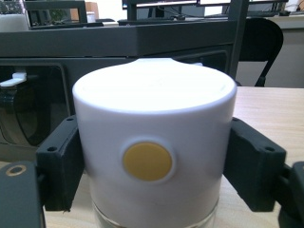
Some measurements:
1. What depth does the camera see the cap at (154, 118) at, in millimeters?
approximately 59 mm
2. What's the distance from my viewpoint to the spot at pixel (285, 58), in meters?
approximately 1.37 m
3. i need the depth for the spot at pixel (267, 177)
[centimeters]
approximately 7 cm
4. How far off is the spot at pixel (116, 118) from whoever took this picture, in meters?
approximately 0.06 m
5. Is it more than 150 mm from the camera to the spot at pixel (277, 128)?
yes
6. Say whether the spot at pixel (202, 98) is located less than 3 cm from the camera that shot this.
no
